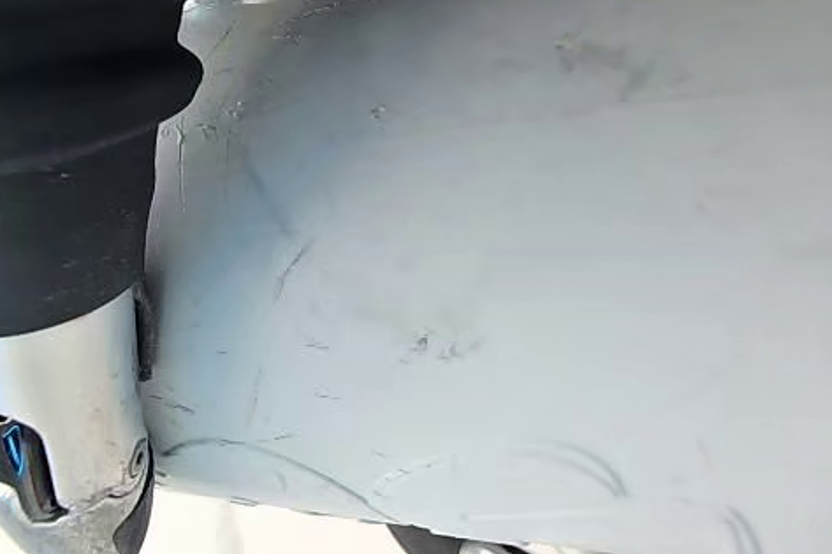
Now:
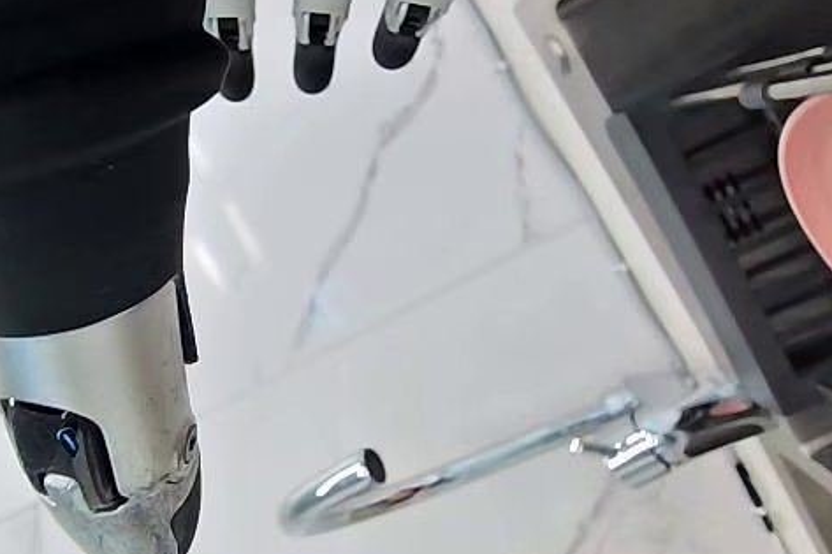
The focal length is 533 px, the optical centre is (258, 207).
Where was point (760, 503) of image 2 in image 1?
out of view
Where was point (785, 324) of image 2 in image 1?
out of view
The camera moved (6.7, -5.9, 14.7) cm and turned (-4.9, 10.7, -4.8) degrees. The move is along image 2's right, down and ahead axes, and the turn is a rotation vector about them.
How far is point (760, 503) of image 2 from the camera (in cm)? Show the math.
Match in image 1: out of view, so can't triangulate
Depth ≈ 47.1 cm
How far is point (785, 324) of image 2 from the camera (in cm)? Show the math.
Match in image 1: out of view, so can't triangulate
Depth ≈ 31.4 cm
